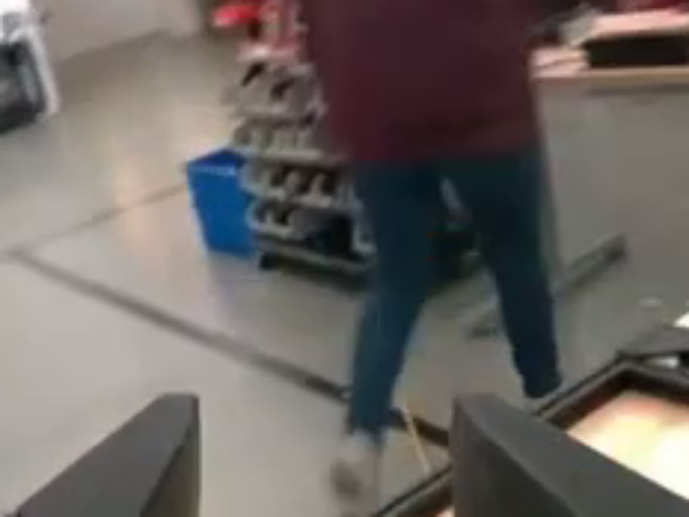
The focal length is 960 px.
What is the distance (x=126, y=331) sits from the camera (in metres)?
3.523

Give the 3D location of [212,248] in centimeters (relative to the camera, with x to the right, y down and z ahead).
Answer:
(-60.0, -4.6, 428.2)

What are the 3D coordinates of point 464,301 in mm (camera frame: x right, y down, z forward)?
(382, 142, 3196)

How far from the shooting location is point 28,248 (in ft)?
15.405

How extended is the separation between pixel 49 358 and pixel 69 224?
5.623 feet

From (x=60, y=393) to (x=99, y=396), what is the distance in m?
0.156

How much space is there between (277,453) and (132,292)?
166.1 centimetres

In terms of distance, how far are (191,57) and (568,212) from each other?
2.702 meters

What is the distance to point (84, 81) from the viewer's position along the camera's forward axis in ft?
17.629

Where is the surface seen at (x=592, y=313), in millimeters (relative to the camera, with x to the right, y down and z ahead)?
(722, 164, 2930)

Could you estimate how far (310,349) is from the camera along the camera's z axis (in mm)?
3070

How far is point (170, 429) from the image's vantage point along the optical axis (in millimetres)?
93

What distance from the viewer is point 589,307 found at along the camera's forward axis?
295.7 centimetres

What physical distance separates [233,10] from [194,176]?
0.798 metres

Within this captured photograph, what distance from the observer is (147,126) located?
5.457m

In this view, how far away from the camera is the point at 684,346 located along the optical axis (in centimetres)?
79.5

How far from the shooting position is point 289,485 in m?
2.348

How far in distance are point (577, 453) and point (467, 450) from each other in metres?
0.014

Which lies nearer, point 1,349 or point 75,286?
point 1,349
